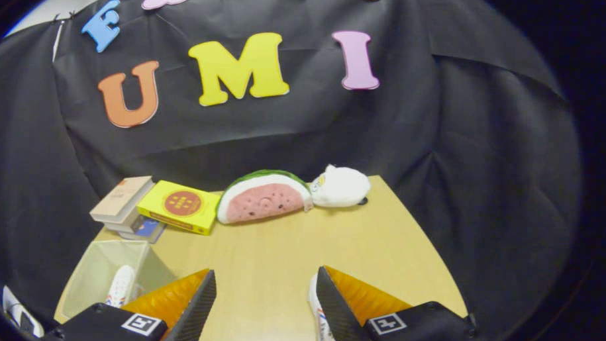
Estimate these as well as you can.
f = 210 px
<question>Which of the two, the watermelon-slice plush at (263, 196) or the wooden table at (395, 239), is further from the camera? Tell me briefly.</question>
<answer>It's the watermelon-slice plush.</answer>
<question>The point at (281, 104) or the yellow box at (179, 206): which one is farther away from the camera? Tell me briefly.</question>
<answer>the point at (281, 104)</answer>
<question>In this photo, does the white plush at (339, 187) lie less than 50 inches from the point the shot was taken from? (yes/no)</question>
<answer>yes</answer>
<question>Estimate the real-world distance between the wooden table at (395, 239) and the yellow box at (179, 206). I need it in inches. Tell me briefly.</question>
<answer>I'd say 26.2 inches.</answer>
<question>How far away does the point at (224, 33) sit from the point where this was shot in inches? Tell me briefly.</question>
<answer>About 24.1 inches from the camera.</answer>
